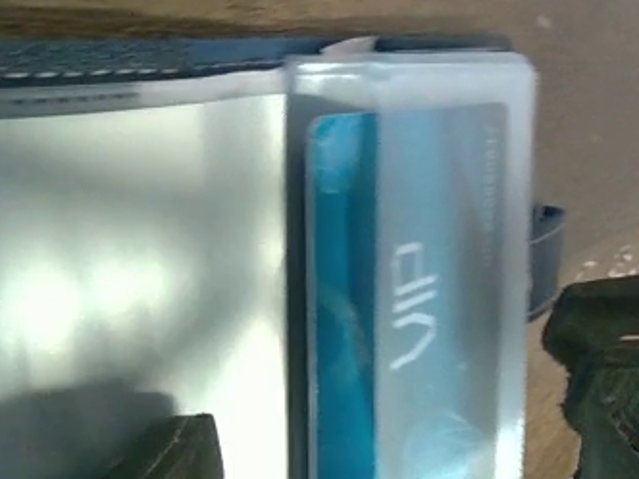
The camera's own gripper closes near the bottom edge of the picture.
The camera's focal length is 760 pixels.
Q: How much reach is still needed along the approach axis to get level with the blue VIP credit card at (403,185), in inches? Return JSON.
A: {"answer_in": 1.4}
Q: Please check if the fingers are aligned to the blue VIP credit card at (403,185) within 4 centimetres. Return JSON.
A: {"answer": true}
